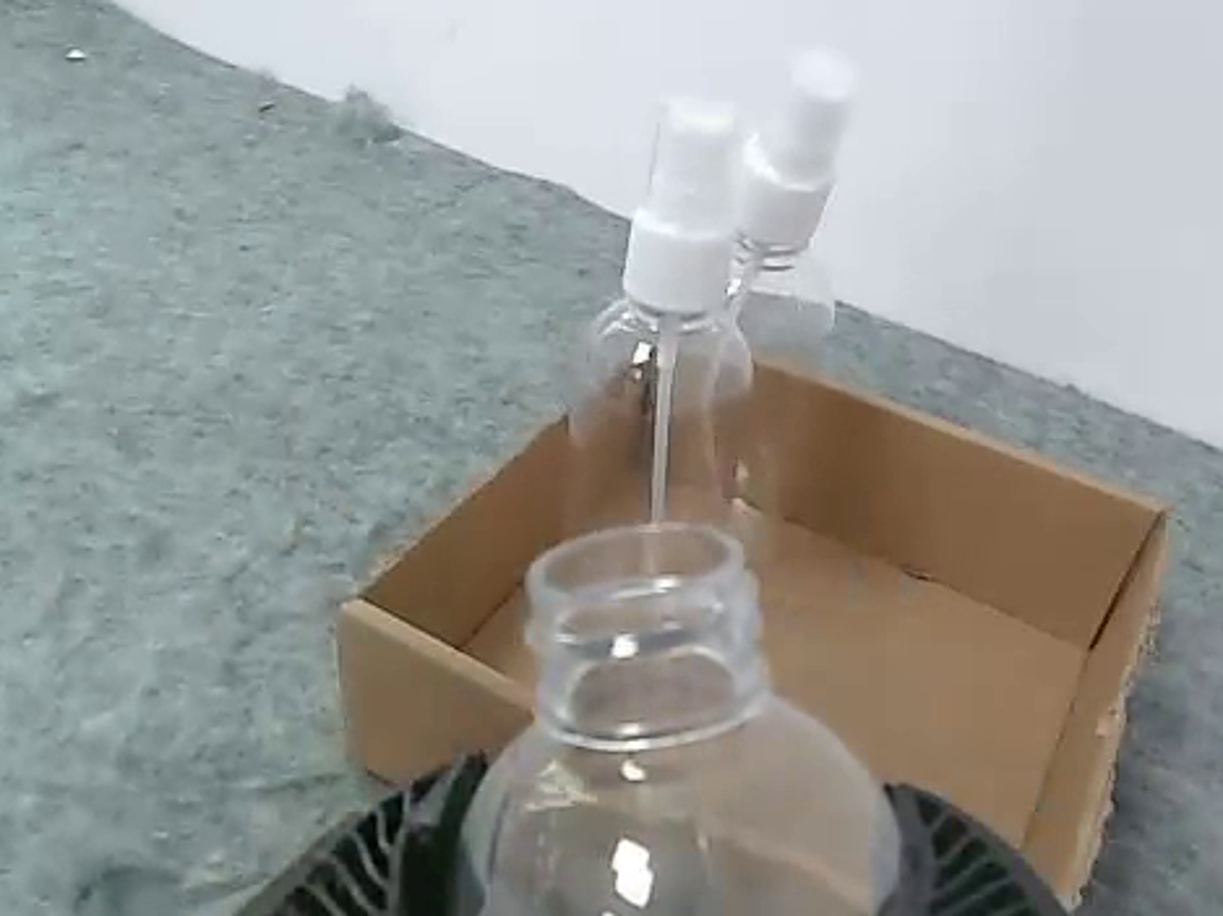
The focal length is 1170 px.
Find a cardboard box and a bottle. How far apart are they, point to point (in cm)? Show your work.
Cardboard box: pixel (958, 585), depth ~ 36.2 cm
Bottle: pixel (679, 880), depth ~ 10.3 cm
Gap in the image plane ~ 9.6 cm
Depth gap = 36.2 - 10.3 = 25.9 cm
Total distance = sqrt(gap in the image plane**2 + depth gap**2) = sqrt(9.6**2 + 25.9**2) = 27.6 cm
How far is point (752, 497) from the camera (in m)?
0.379
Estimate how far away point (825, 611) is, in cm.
34.9
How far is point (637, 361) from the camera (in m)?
0.273
